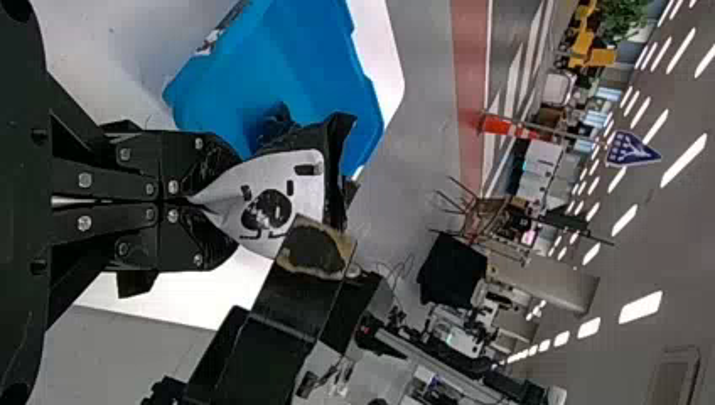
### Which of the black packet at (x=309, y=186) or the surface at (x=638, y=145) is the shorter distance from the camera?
the black packet at (x=309, y=186)

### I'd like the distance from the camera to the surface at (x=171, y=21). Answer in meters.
0.332 m

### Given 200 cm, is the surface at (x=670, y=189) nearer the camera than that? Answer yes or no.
no

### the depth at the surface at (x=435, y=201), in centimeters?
413.0 cm

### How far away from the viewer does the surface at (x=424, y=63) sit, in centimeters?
266.9 cm

